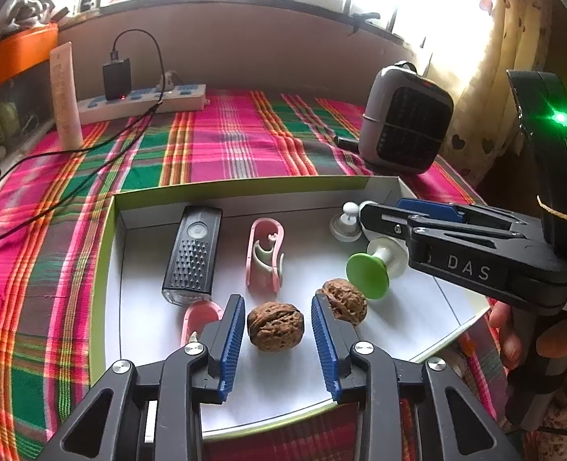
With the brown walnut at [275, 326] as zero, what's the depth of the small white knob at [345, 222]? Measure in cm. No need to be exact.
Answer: 7 cm
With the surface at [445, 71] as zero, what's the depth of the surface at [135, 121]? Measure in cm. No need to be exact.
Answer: -20 cm
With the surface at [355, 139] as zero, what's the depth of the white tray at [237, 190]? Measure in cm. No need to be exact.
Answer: -15 cm
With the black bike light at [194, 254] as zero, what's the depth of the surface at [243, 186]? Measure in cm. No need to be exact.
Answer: 4 cm
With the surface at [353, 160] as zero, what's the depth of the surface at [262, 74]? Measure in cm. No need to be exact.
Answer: 16 cm
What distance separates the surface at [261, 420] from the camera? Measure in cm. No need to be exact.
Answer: 10 cm
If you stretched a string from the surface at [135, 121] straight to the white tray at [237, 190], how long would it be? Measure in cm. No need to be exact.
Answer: 24 cm
